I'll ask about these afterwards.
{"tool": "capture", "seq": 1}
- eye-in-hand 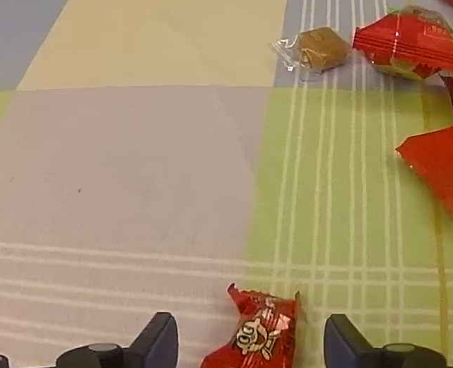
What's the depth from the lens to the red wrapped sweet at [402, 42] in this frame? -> roughly 219 mm
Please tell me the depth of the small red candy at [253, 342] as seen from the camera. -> roughly 170 mm
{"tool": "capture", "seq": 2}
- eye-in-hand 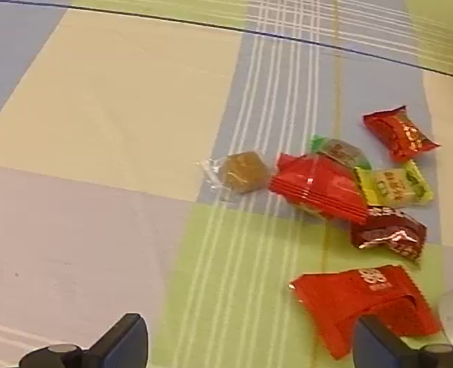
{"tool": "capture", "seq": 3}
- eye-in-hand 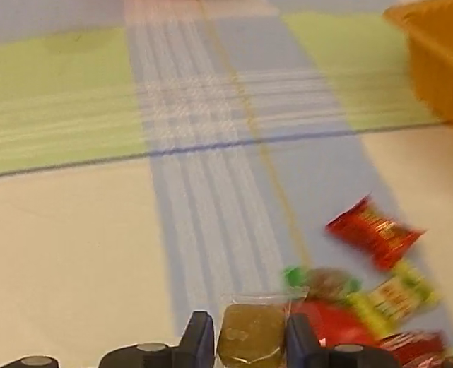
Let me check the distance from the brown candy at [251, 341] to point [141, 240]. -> roughly 163 mm
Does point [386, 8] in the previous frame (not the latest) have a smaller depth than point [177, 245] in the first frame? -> no
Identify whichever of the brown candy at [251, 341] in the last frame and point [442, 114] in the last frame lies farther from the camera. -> point [442, 114] in the last frame
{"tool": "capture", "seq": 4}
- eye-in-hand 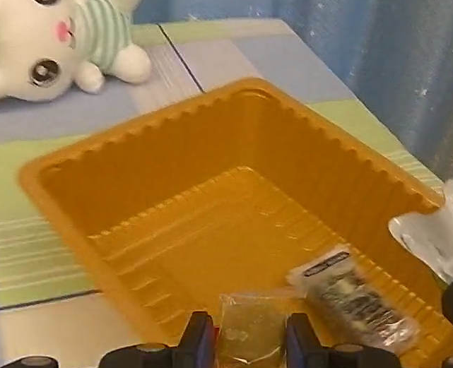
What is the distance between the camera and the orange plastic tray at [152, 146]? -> roughly 372 mm
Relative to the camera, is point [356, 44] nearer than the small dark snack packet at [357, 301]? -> no
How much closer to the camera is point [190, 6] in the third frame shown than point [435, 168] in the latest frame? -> 791 mm
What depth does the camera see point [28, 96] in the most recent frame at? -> roughly 475 mm
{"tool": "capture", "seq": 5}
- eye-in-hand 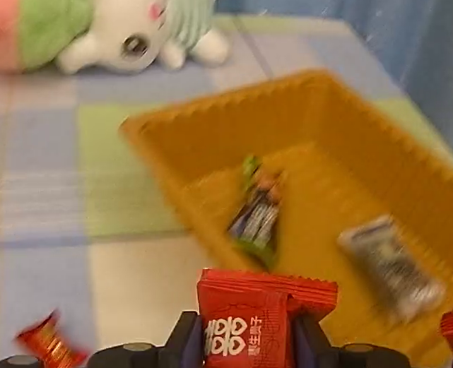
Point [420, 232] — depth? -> roughly 416 mm
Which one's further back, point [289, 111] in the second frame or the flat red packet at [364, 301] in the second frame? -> point [289, 111] in the second frame
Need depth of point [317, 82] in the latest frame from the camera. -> roughly 474 mm
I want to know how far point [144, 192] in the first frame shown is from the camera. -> roughly 232 mm
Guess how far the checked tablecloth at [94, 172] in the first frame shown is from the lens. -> roughly 242 mm
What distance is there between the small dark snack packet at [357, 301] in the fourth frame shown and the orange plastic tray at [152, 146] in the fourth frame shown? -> roughly 176 mm
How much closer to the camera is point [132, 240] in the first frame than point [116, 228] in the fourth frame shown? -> 153 mm
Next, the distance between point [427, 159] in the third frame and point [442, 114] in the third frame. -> roughly 53 mm
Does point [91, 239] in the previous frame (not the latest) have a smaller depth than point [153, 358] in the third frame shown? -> no
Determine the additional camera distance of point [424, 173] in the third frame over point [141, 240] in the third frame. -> roughly 45 mm
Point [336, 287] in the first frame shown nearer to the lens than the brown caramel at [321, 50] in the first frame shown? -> yes
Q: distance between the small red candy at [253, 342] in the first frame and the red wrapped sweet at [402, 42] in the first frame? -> roughly 143 mm
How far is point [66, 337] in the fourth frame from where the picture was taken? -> roughly 304 mm
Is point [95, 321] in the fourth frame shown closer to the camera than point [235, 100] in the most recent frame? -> yes
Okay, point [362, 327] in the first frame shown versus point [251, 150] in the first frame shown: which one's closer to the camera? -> point [362, 327] in the first frame shown
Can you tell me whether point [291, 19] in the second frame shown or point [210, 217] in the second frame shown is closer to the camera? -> point [210, 217] in the second frame shown
